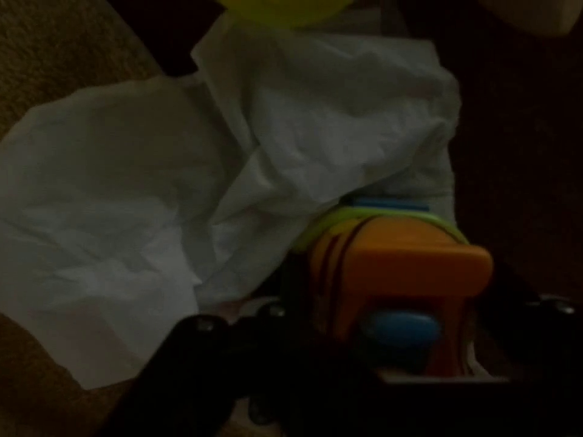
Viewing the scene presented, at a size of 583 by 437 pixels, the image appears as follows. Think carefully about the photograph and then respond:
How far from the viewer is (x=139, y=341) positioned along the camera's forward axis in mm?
146

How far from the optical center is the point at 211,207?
15.6 centimetres

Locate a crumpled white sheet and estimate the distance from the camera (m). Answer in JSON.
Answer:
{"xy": [121, 199], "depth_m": 0.148}

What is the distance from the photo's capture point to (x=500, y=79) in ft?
0.556

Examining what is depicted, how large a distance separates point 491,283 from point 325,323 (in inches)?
2.15

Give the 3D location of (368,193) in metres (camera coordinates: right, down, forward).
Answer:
(0.028, -0.009, 0.159)

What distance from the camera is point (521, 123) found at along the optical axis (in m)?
0.176

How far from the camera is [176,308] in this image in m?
0.147

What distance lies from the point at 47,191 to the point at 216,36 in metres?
0.071

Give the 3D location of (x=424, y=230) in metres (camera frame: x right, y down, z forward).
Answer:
(0.042, 0.004, 0.140)

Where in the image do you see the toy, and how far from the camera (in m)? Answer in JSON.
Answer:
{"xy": [412, 270], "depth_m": 0.131}

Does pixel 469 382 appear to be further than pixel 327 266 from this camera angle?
No

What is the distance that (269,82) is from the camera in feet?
0.476

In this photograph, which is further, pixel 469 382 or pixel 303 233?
pixel 303 233

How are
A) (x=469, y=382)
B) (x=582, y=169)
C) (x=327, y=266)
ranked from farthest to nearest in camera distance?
(x=582, y=169)
(x=327, y=266)
(x=469, y=382)

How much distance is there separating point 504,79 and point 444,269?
8.8 cm

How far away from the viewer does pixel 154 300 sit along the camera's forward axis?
0.476 ft

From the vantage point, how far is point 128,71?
0.159 metres

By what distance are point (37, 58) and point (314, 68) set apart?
9.4 centimetres
